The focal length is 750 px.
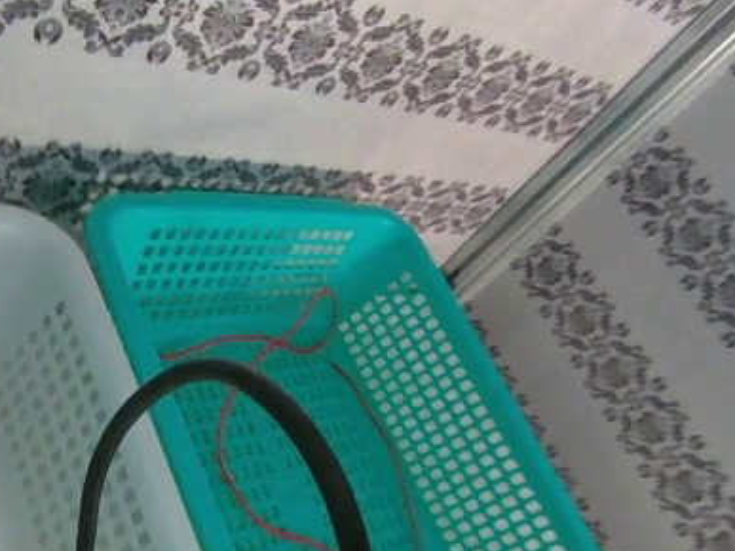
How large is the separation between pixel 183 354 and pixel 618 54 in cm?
41.4

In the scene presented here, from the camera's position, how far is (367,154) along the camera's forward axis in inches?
22.67

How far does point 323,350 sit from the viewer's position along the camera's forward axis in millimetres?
588

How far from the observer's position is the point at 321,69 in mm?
477

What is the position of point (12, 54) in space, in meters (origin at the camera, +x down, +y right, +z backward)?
(-0.106, -0.171, -0.366)

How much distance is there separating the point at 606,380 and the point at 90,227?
0.503m

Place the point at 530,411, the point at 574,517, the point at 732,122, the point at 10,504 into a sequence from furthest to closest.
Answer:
1. the point at 530,411
2. the point at 732,122
3. the point at 574,517
4. the point at 10,504

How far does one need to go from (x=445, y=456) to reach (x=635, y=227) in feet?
0.980

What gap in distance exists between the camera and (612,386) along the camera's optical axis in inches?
27.73

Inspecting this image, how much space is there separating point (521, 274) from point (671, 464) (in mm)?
234

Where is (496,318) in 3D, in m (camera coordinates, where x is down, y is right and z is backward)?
(0.046, 0.137, -0.796)

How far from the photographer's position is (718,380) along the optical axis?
63.5cm

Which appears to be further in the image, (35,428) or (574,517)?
(574,517)

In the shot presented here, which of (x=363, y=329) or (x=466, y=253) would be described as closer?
(x=363, y=329)

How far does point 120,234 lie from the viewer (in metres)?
0.429

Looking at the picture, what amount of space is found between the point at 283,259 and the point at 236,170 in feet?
0.230

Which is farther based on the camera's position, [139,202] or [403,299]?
[403,299]

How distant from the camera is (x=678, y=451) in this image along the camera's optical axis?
0.660 metres

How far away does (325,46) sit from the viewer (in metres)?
0.462

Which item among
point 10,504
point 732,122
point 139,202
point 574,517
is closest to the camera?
point 10,504

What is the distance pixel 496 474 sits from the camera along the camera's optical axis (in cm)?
50.8

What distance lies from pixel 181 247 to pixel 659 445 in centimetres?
46.7

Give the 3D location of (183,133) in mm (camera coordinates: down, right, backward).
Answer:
(-86, -113, -467)
